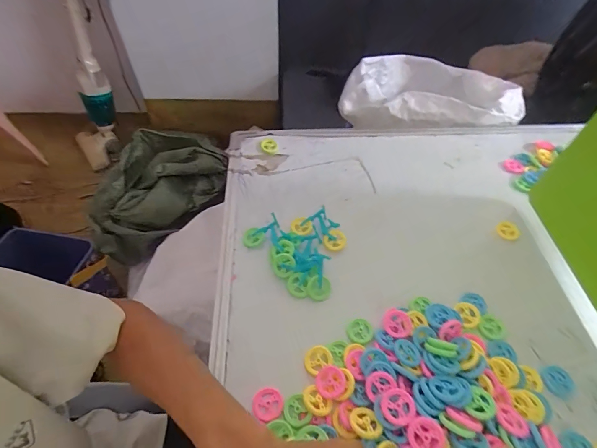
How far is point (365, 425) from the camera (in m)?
0.297
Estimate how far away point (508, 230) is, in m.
0.455
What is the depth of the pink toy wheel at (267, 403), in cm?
32.0
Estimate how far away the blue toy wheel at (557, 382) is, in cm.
34.1
